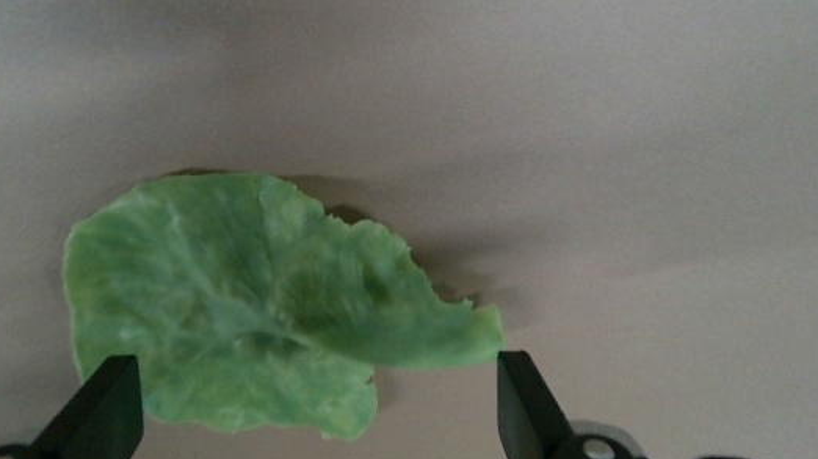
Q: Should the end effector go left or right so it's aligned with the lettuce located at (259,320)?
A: left
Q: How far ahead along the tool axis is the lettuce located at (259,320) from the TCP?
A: 1.6 in
